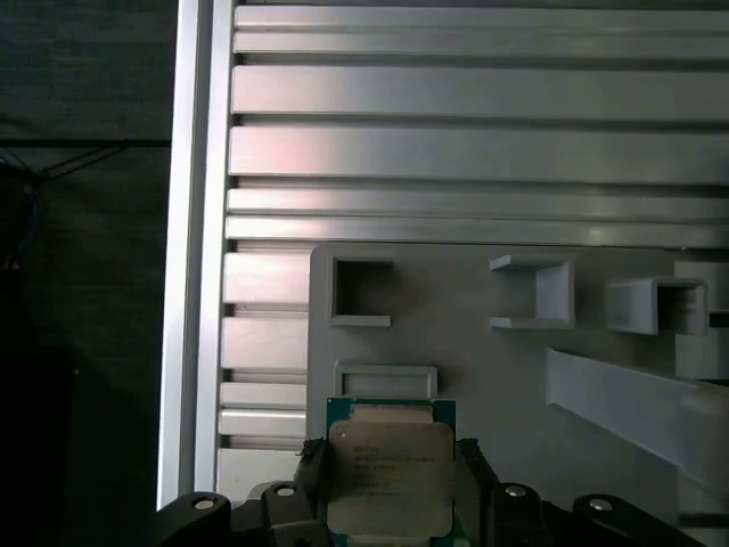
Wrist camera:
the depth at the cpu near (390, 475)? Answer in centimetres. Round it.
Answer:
15 cm
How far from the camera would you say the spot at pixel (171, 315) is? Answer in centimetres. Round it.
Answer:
28 cm
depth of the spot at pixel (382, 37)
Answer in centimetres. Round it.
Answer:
29 cm
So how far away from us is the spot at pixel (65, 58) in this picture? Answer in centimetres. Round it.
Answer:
118 cm
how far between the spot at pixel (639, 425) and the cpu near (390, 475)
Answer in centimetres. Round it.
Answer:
10 cm
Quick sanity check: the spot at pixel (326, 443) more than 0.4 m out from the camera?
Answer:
no
